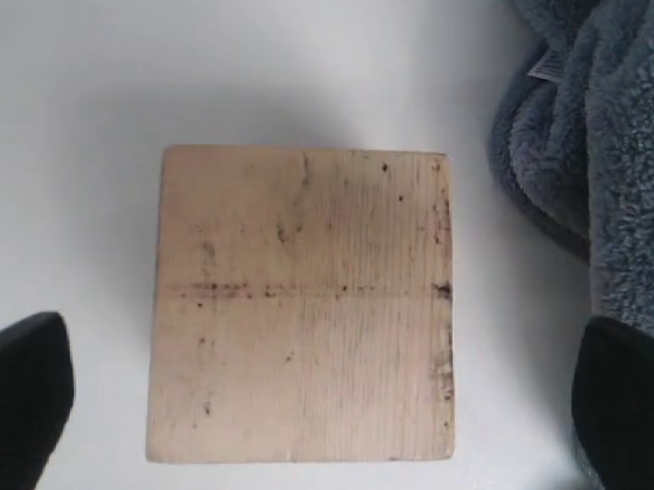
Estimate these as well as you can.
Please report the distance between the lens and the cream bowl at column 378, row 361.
not found

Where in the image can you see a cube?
column 301, row 304

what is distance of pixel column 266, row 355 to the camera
15.6 cm

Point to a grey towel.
column 633, row 168

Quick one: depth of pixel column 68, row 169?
23.0 cm

